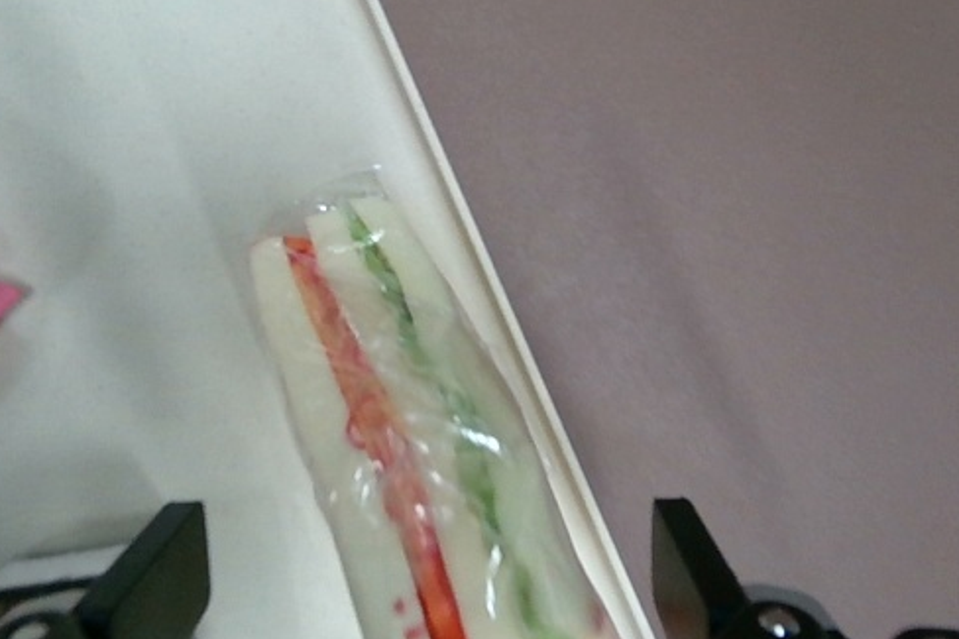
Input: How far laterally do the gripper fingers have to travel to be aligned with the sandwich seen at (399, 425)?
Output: 0.011 m left
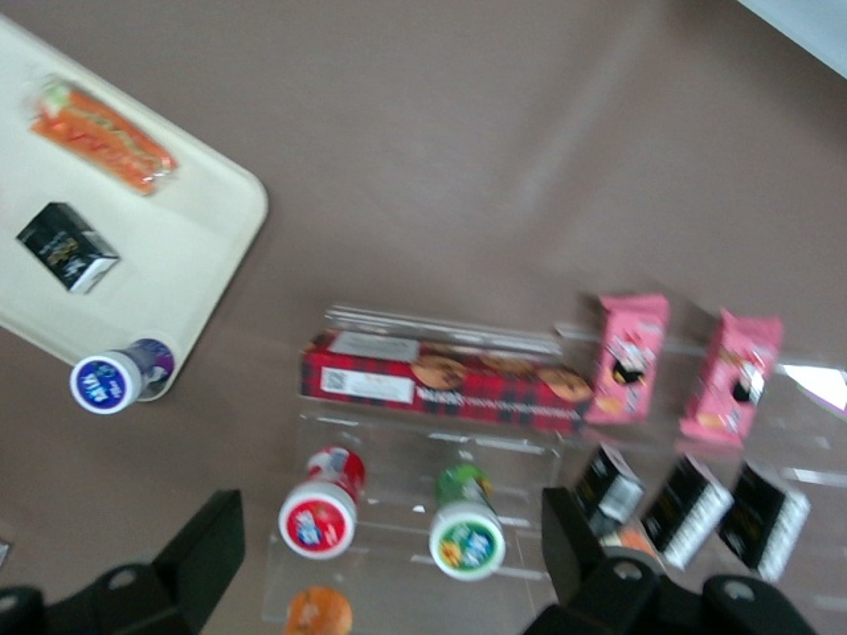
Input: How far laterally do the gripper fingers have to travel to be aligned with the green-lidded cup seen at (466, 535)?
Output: 0.036 m right
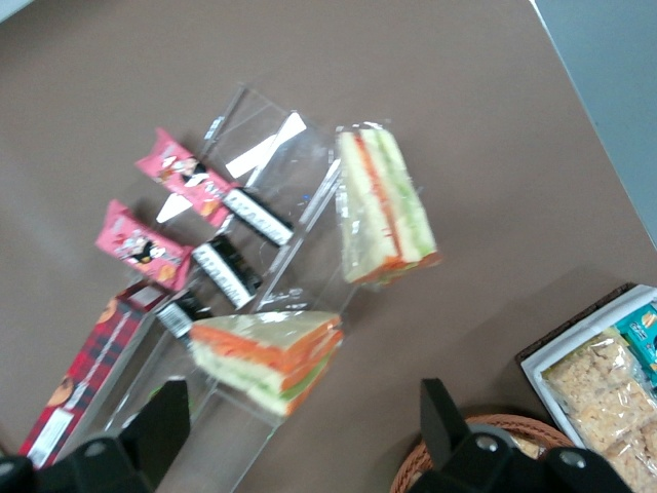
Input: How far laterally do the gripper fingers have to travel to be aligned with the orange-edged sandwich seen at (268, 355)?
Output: 0.042 m left
